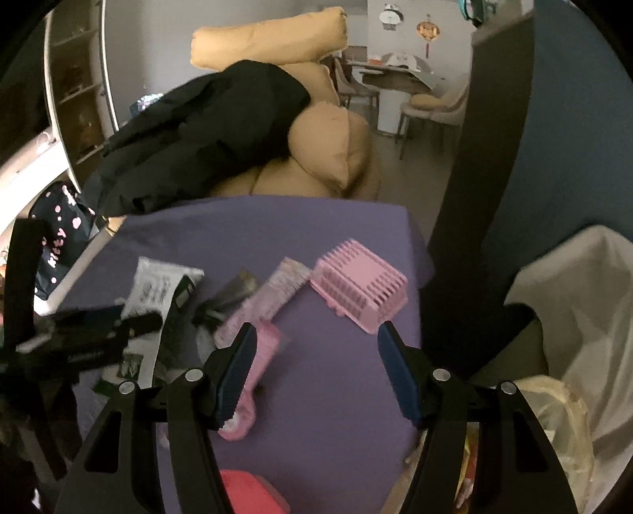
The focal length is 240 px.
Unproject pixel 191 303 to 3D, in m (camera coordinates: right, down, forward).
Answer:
(-0.137, 0.041, 0.239)

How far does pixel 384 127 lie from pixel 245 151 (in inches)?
93.88

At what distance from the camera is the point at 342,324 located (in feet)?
0.696

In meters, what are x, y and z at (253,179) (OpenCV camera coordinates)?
(-0.148, -0.199, 0.527)

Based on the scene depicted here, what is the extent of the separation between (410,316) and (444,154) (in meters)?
2.439

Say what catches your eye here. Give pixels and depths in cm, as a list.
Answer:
- pink basket [360,288]: 19.9 cm

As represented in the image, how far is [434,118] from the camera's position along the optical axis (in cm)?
145.7

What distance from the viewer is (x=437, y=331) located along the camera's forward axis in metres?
0.444

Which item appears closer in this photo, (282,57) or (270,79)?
(270,79)

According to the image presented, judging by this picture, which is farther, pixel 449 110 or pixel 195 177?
pixel 449 110

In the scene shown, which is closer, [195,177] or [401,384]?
[401,384]

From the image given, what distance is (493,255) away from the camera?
0.284 metres

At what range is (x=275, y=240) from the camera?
302mm

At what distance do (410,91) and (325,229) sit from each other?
2.448 m

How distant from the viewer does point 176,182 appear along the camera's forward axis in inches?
15.16

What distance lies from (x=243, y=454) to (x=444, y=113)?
81.92 inches

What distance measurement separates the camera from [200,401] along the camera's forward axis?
6.3cm

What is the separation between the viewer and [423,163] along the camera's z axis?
1838 mm
